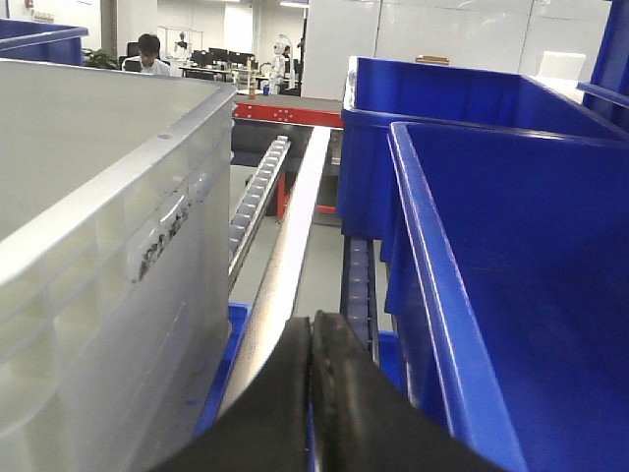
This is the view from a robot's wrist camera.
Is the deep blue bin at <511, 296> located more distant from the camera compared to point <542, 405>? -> yep
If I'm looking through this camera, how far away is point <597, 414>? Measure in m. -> 0.395 metres
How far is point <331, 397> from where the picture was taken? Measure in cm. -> 8.9 centimetres
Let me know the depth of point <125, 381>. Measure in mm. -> 224 millimetres
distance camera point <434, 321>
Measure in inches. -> 8.4 inches
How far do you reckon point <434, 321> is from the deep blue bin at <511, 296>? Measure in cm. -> 38.4 centimetres
